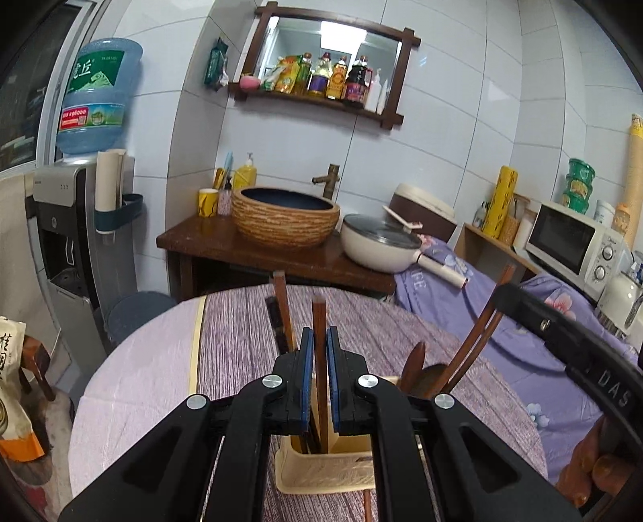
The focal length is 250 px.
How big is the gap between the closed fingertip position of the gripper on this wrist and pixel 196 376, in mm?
275

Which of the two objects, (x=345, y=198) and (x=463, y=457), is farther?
(x=345, y=198)

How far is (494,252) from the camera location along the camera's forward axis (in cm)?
102.9

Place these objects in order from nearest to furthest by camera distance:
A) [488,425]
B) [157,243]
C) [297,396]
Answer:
[297,396] → [488,425] → [157,243]

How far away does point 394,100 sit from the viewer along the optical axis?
861 mm

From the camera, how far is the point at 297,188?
107.3 cm

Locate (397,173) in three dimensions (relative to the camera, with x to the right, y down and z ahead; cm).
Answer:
(35.4, -45.1, 104.5)

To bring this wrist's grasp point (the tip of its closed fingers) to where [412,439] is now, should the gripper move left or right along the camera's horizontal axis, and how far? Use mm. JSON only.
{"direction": "right", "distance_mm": 25}

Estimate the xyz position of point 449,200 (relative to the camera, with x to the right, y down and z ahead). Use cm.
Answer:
(64.9, -35.5, 109.8)

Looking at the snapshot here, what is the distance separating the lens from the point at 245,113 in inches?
35.76

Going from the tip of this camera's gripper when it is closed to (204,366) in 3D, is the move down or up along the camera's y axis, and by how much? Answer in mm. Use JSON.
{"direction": "down", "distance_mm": 110}

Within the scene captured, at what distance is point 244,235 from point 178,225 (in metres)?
0.28

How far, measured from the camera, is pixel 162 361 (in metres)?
0.30

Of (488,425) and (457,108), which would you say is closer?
(488,425)

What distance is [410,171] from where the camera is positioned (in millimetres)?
1040

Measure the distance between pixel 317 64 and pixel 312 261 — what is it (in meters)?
0.84

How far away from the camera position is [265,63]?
813 millimetres

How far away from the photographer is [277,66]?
2.492 ft

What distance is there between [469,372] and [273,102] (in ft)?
3.90

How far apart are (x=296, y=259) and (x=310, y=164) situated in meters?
0.52

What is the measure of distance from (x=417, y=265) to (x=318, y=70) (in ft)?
2.86

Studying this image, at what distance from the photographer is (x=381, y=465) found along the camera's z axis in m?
0.05

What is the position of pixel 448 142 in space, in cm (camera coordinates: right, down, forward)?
(61.8, -62.2, 96.8)

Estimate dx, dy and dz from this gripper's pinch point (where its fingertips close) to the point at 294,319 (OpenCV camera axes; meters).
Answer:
(-0.053, 0.062, 0.352)

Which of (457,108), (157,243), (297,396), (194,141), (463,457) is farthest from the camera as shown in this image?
(457,108)

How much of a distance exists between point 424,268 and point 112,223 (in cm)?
97.3

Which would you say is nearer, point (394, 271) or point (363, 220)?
point (394, 271)
